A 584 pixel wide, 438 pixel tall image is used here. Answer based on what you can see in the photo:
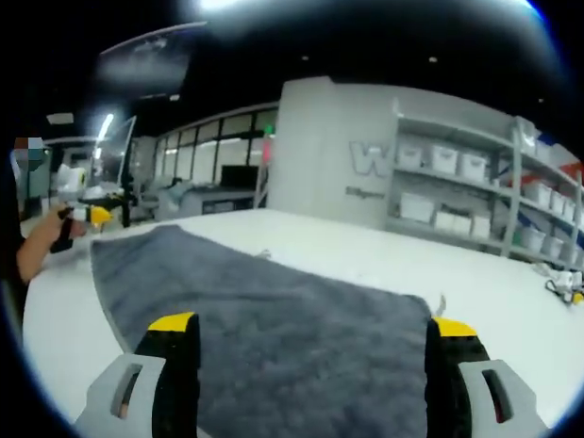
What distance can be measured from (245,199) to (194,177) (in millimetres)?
2788

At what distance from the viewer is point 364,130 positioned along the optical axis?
2410mm

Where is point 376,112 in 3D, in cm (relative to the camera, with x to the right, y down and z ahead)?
(113.1, -149.2, 229.8)

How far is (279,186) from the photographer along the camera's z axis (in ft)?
9.571

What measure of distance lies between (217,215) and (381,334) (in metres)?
0.836

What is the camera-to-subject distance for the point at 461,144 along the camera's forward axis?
1.713 meters

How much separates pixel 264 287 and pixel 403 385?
0.242 metres

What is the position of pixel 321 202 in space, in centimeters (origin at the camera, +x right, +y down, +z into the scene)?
(40.8, -22.6, 278.1)

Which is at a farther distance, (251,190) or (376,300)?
(251,190)

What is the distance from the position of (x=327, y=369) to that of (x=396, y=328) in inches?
4.70

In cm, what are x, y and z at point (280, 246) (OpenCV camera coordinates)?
(-3.1, 7.4, 53.7)

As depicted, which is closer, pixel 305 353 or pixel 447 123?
pixel 305 353

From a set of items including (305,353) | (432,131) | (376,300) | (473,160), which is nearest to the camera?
(305,353)

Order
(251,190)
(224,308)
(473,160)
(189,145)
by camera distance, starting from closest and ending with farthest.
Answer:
(224,308) → (473,160) → (251,190) → (189,145)

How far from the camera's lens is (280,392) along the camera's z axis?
0.121 metres

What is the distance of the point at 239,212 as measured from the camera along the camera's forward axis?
3.294 feet

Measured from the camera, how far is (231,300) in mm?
254

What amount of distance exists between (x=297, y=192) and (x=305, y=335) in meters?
2.683

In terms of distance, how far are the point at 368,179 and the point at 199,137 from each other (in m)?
4.330

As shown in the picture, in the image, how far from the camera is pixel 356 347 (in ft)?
0.590

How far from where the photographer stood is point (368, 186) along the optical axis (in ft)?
8.119

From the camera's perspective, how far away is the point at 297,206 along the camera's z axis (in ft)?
9.396

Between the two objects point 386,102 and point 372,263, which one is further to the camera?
point 386,102
